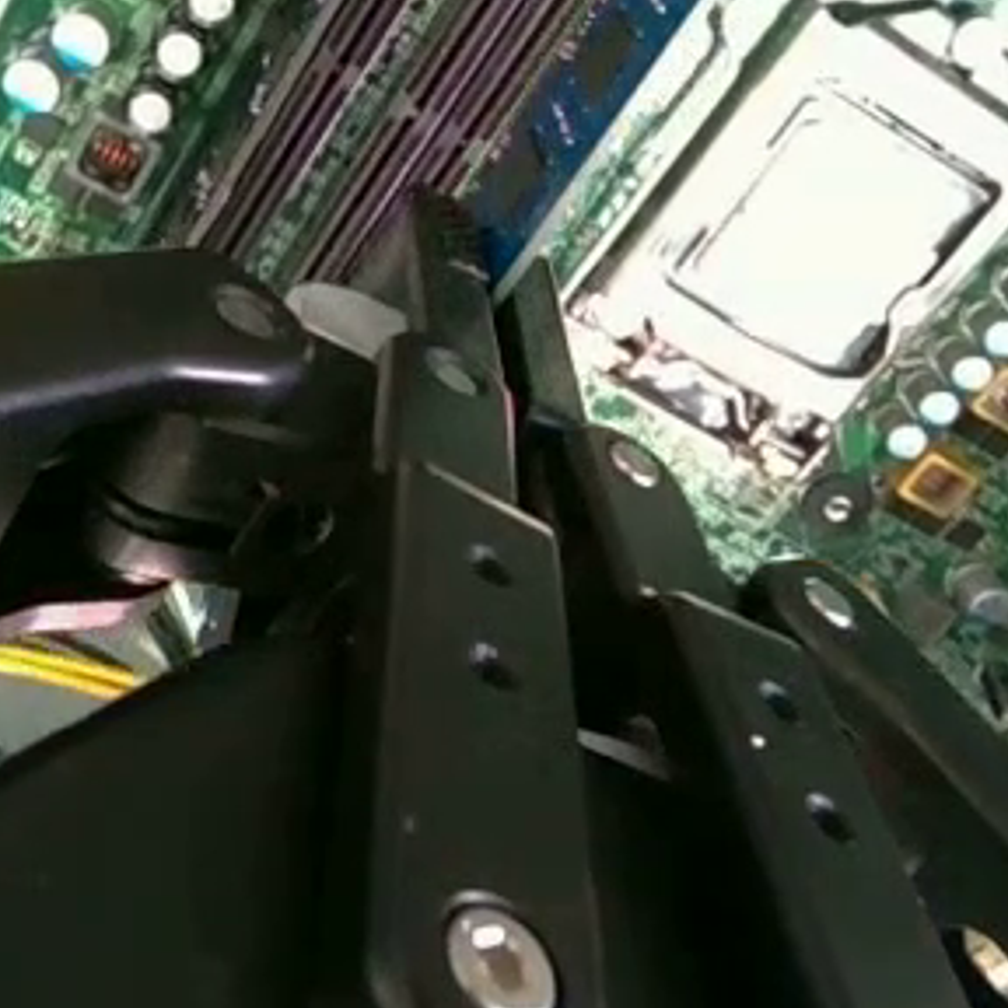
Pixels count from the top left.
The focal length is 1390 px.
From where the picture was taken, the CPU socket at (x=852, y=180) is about 20.0 centimetres away.
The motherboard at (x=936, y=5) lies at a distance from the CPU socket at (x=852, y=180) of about 2.6 centimetres.
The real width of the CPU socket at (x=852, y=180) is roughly 6.4 centimetres.
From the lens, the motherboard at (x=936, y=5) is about 19.1 centimetres away.
